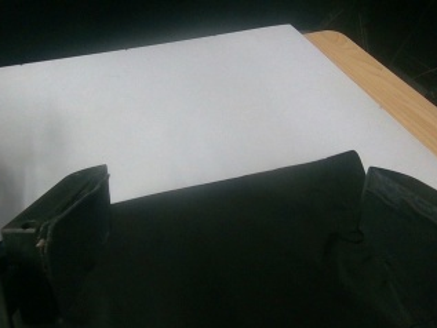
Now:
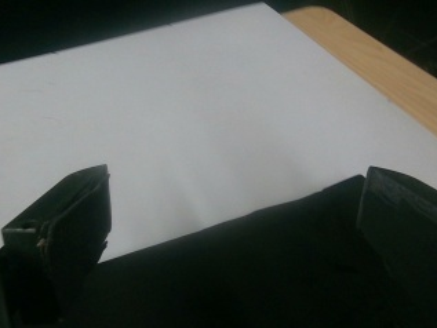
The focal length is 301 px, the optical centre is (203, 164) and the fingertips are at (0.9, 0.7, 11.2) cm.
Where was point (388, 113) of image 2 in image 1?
[378, 116]
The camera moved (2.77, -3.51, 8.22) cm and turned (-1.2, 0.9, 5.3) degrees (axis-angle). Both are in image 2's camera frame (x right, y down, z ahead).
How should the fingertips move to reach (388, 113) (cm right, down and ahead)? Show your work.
Match in image 1: (378, 116)
Lens distortion: small
Corrected for the turn = (378, 116) rotated by (1.2, -0.9, -5.3) degrees = (367, 94)
Parallax in x = 367 - 388 = -21 px
Pixels from centre = 367 - 203 = 164 px
Depth = (focal length * move right - pixels from centre * move ahead) / parallax = (301 * 2.77 - 164 * 8.22) / (-21) = (833.77 - 1348.08) / (-21) = -514.31 / (-21) = 24.5 cm
Right of the camera = (x - centre x) * depth / focal length = (388 - 203) * 24.5 / 301 = 15.1 cm
Down from the camera = (y - centre y) * depth / focal length = (113 - 164) * 24.5 / 301 = -4.2 cm
Offset = (right, down, depth) - fingertips = (15.1, -4.2, 24.5) - (0.9, 0.7, 11.2) = (14.2, -4.9, 13.3) cm
Would the fingertips close on that exact spot? no
